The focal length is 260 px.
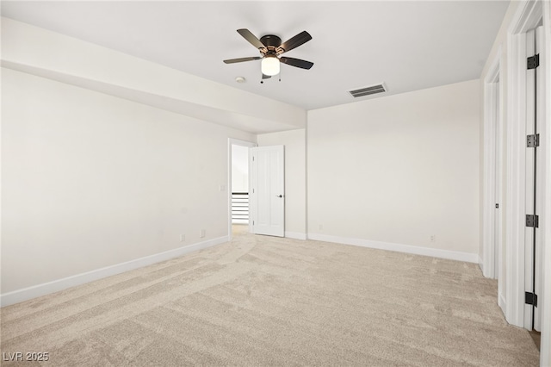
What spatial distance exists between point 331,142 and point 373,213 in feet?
5.55

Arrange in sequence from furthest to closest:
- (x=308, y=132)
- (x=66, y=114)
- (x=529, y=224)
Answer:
(x=308, y=132) > (x=66, y=114) > (x=529, y=224)

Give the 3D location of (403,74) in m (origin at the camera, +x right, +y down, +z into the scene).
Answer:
(1.91, -1.62, 3.84)

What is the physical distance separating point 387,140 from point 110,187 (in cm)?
468

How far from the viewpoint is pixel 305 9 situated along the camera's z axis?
2.34 meters

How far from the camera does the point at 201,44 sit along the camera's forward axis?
2961 millimetres

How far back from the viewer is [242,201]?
316 inches

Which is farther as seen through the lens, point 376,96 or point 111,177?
point 376,96

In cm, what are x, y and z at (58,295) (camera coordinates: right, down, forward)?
(-248, 128, 294)

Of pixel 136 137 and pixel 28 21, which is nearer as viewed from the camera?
pixel 28 21

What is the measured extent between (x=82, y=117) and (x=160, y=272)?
2.30m

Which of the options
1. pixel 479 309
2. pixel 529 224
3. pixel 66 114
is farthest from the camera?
pixel 66 114

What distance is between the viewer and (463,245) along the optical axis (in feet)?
13.6

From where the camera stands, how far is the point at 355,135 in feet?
17.1

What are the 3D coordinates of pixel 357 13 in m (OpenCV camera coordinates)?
(0.77, -1.59, 2.41)

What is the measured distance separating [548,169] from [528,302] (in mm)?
1411

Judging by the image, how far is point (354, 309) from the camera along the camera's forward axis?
2.59 m

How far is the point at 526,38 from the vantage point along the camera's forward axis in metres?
2.22

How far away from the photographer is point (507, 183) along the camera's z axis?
7.66 ft

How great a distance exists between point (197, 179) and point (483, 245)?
4.69 meters

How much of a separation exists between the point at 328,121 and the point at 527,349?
14.8 ft

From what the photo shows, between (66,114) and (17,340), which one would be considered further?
(66,114)

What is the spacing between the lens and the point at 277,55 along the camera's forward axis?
2830mm
